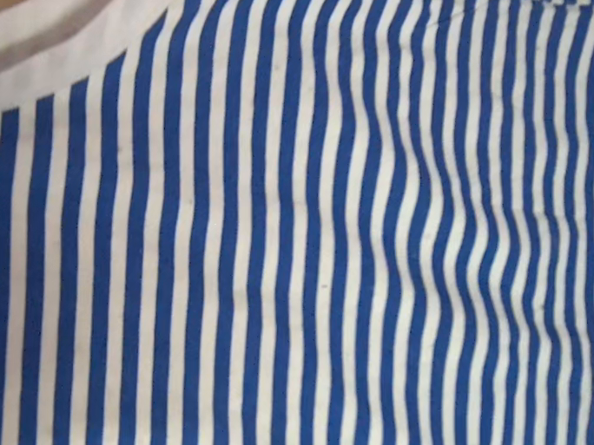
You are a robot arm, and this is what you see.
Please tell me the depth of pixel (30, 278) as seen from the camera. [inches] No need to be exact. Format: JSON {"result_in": 6}
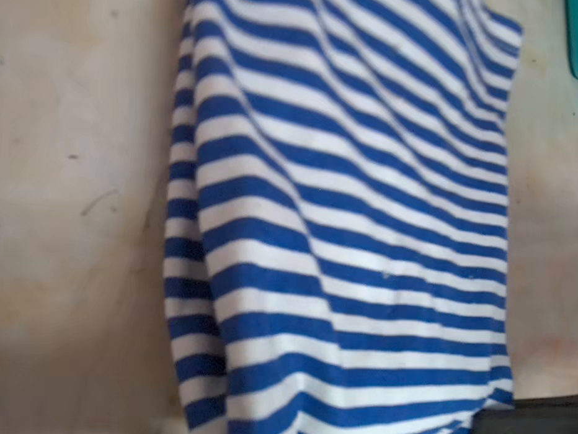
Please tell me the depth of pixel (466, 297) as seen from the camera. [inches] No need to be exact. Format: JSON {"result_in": 7}
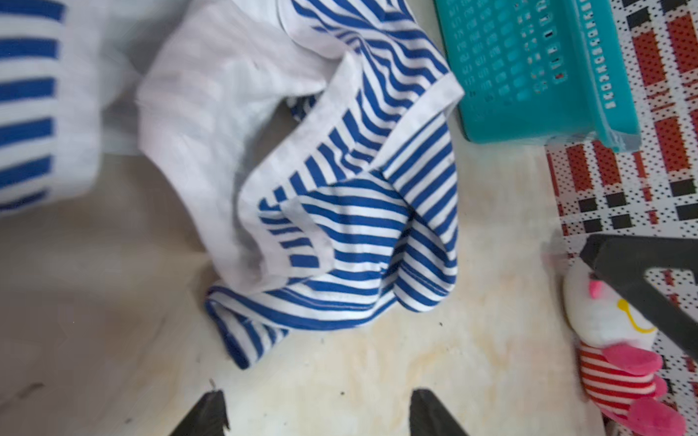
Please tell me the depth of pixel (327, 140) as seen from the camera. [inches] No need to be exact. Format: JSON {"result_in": 6}
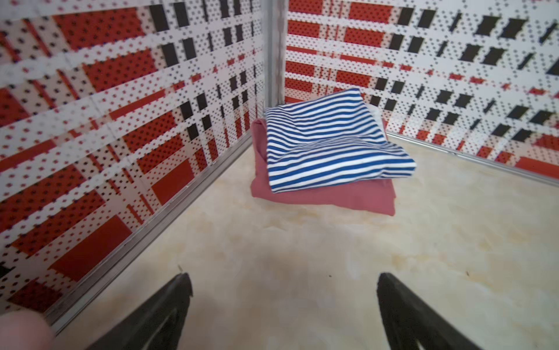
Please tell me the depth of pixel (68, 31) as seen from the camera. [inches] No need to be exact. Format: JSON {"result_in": 6}
